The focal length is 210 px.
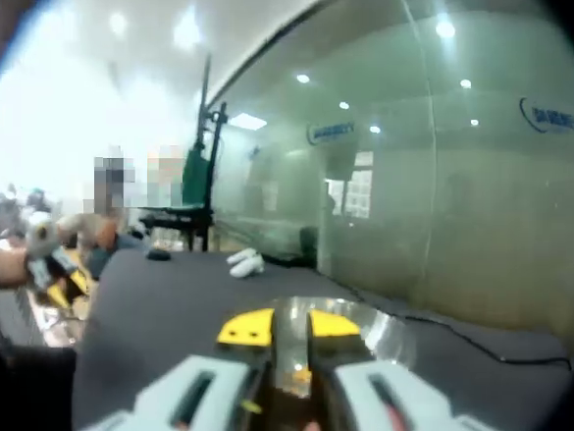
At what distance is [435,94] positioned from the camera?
398 millimetres

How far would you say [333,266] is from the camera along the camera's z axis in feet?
2.399

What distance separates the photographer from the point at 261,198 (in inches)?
46.45

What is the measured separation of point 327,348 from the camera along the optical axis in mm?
67

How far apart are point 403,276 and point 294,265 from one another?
0.412 m

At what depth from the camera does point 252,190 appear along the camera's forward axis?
4.169ft

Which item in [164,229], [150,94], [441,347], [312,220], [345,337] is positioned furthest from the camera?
[150,94]

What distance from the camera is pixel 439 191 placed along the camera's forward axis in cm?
42.4

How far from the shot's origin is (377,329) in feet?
0.756

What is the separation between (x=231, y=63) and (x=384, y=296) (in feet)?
8.240

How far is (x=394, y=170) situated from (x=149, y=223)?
1.890 metres

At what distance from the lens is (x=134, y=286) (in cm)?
37.9

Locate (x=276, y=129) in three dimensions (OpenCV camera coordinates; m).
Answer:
(-0.061, -0.481, 1.078)

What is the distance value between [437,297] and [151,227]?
2019 mm

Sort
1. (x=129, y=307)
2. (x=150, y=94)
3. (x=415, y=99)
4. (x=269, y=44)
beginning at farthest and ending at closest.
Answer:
(x=150, y=94)
(x=269, y=44)
(x=415, y=99)
(x=129, y=307)

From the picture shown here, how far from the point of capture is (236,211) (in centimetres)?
145.0

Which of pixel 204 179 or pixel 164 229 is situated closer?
pixel 204 179

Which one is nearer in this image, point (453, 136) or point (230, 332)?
point (230, 332)

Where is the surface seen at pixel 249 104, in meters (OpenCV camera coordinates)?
(-0.292, -0.859, 1.417)

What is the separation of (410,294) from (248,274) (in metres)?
0.494

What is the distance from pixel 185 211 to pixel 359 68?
37.98 inches

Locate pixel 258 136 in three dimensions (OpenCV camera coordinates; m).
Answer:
(-0.184, -0.504, 1.249)

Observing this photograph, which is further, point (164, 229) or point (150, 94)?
point (150, 94)
